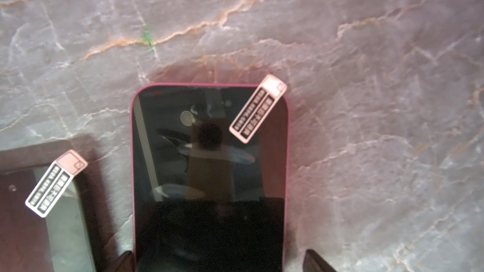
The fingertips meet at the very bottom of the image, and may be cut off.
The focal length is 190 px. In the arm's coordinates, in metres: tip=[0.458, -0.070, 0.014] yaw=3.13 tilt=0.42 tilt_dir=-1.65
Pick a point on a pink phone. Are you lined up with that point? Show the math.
Pink phone: pixel (210, 171)
Going straight down, the gripper lands at: (214, 263)
Gap right in the picture: about -0.001 m
Gap up in the picture: about 0.043 m
Picture right, in the arm's axes = (cos(yaw), sin(yaw)) = (cos(3.13), sin(3.13)) = (-1.000, 0.012)
Picture up, in the arm's axes = (-sin(yaw), cos(yaw)) = (-0.012, -1.000)
Move = gap right * picture right + gap up * picture up = -0.001 * (-1.000, 0.012) + 0.043 * (-0.012, -1.000) = (0.000, -0.043) m
New position = tip + move = (0.458, -0.070) + (0.000, -0.043) = (0.458, -0.113) m
Length of the move = sqrt(0.000^2 + (-0.043)^2) = 0.043 m
Lined up (within 0.02 m)? 0.043 >= 0.02, so no
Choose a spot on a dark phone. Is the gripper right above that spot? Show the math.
Dark phone: pixel (6, 230)
Going straight down, the gripper lands at: (214, 263)
Gap right in the picture: about -0.094 m
Gap up in the picture: about 0.018 m
Picture right, in the arm's axes = (cos(yaw), sin(yaw)) = (cos(3.13), sin(3.13)) = (-1.000, 0.012)
Picture up, in the arm's axes = (-sin(yaw), cos(yaw)) = (-0.012, -1.000)
Move = gap right * picture right + gap up * picture up = -0.094 * (-1.000, 0.012) + 0.018 * (-0.012, -1.000) = (0.094, -0.019) m
New position = tip + move = (0.458, -0.070) + (0.094, -0.019) = (0.552, -0.089) m
Length of the move = sqrt(0.094^2 + (-0.019)^2) = 0.096 m
Lined up (within 0.02 m)? 0.096 >= 0.02, so no
